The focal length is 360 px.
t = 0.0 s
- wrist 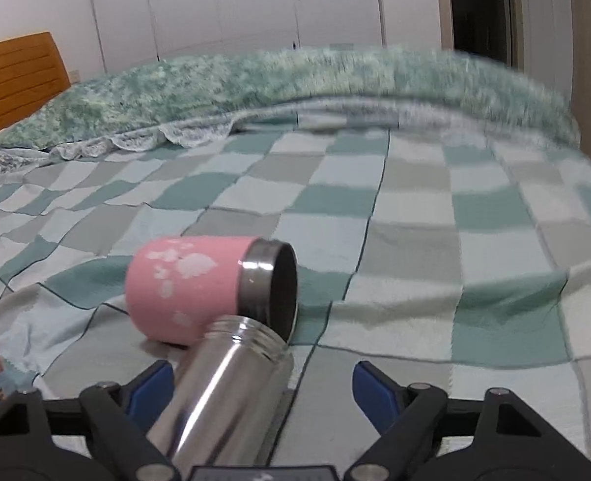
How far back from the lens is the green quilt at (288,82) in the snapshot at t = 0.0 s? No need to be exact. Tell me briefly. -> 743 millimeters, roughly.
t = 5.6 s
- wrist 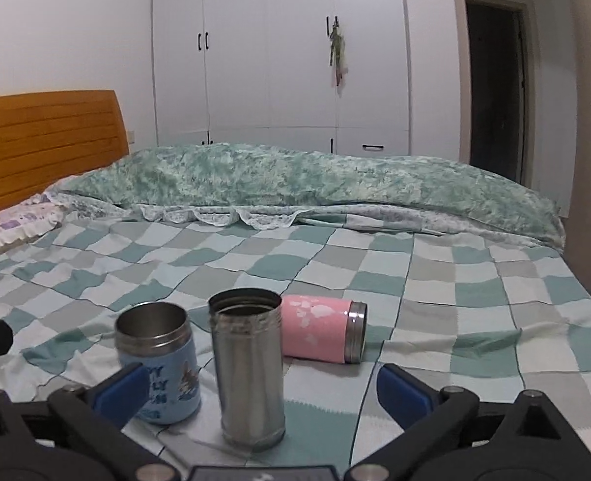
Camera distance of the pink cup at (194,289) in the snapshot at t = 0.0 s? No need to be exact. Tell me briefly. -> Roughly 217 millimeters.
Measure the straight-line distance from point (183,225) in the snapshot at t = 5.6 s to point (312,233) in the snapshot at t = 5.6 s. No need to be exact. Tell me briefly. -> About 364 millimeters apart.
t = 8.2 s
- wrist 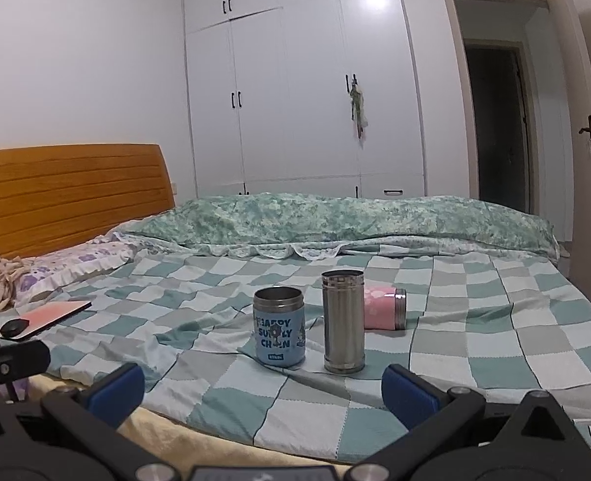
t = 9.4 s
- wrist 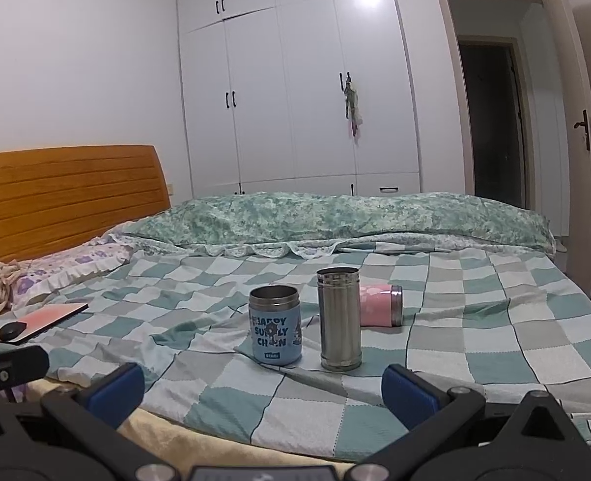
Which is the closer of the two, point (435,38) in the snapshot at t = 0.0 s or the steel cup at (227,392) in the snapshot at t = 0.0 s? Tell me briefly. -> Looks like the steel cup at (227,392) in the snapshot at t = 0.0 s.
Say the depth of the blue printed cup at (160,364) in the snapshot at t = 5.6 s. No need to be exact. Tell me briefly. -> Maybe 301 millimeters.
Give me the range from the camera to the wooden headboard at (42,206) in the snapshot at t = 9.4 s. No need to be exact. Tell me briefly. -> Somewhere near 1394 millimeters.
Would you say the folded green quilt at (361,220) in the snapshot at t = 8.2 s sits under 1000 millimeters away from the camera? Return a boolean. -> False
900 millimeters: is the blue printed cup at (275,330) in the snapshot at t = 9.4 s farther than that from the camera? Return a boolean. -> False
